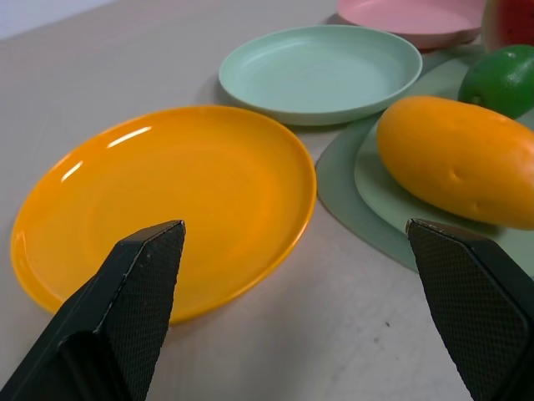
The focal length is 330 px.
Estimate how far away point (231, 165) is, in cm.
24.7
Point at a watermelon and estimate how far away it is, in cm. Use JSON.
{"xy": [509, 18], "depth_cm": 26.2}
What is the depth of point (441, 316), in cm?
8.3
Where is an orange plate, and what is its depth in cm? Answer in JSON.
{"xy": [227, 170], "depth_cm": 24.5}
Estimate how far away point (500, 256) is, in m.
0.070
